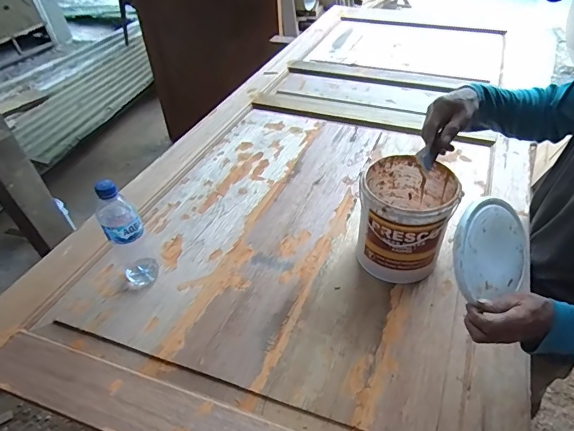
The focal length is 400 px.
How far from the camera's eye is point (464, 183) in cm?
104.3

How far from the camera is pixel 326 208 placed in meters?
0.99

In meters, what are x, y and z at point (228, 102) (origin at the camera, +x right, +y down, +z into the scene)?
(-0.193, -0.380, 1.437)

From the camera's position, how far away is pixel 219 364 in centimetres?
68.4

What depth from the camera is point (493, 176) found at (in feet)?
3.41

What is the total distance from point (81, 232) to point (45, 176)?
6.039ft

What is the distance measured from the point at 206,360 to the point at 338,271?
323 millimetres

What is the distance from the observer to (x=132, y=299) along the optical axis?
31.54 inches

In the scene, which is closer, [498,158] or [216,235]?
[216,235]

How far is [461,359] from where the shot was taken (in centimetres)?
65.5

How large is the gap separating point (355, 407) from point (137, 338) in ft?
1.34

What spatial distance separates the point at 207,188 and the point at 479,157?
771mm

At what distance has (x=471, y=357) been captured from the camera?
25.79 inches

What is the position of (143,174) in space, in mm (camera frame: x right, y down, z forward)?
(-377, -102, 1111)

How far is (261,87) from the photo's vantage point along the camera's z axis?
155.1 cm

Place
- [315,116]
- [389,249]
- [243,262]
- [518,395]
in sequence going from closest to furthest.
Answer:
[518,395] < [389,249] < [243,262] < [315,116]

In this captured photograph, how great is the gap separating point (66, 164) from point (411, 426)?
267.3 cm

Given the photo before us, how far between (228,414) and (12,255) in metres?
1.98

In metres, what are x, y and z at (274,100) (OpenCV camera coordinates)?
(-0.037, -0.402, 1.471)

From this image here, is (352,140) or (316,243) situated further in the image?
(352,140)

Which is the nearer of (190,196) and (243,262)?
(243,262)

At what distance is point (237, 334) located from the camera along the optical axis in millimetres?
729

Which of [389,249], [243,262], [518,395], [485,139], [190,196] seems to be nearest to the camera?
[518,395]
